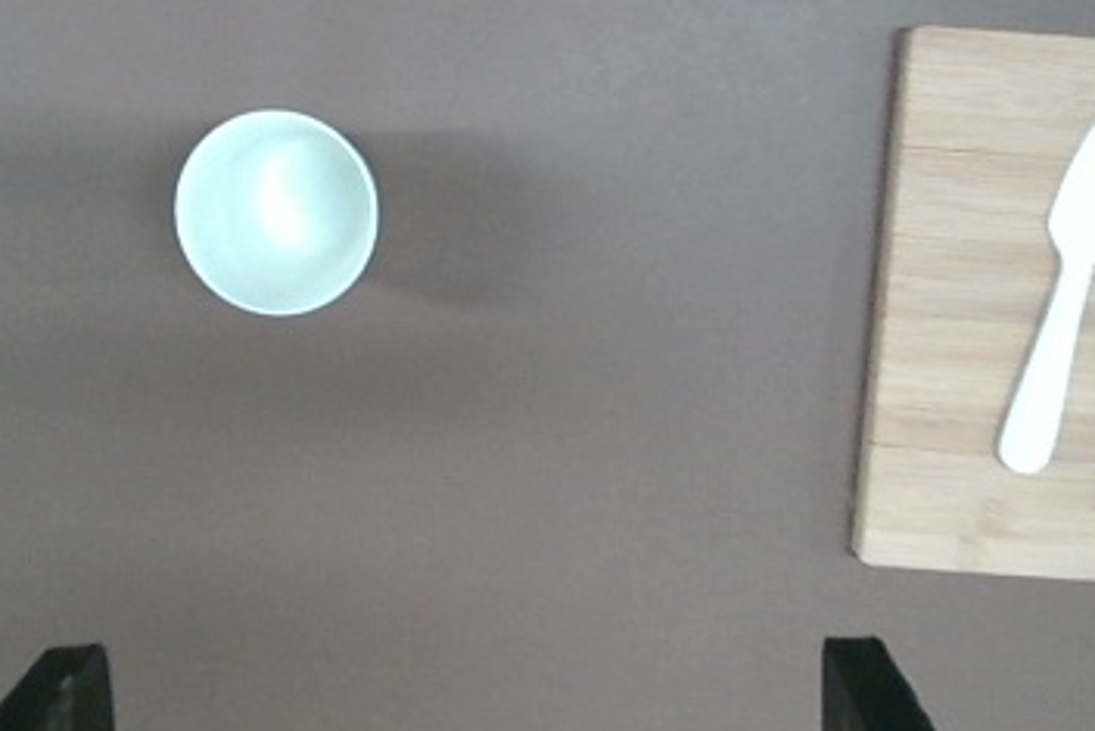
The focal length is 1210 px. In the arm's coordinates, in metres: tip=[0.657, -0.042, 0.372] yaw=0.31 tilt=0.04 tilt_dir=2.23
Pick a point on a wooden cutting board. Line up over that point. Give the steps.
Wooden cutting board: at (944, 402)
Spot straight below the gripper: (526, 291)
Gap right in the picture ≈ 0.182 m
Gap up in the picture ≈ -0.050 m
Picture right, in the arm's axes = (cos(yaw), sin(yaw)) = (cos(0.31), sin(0.31)) = (0.952, 0.305)
Picture up, in the arm's axes = (-sin(yaw), cos(yaw)) = (-0.305, 0.952)
Move = gap right × picture right + gap up × picture up = 0.182 × (0.952, 0.305) + (-0.050) × (-0.305, 0.952) = (0.189, 0.008) m
Goal = tip + move = (0.657, -0.042) + (0.189, 0.008) = (0.846, -0.034) m
Length of the move = √(0.189² + 0.008²) = 0.189 m
Lined up already (within 0.02 m)? 0.189 ≥ 0.02, so no
